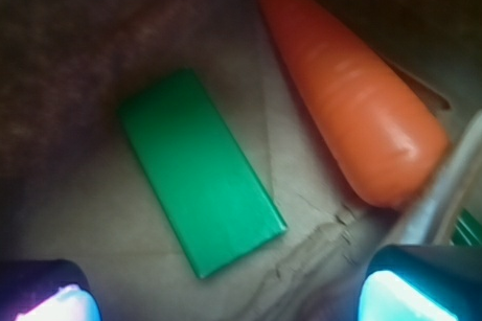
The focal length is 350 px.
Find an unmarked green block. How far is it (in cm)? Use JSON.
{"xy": [222, 213], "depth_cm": 10.1}
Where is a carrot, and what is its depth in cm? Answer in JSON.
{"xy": [387, 142], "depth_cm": 9.1}
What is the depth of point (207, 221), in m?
0.101
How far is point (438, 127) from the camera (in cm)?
9.2
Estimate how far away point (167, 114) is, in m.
0.111
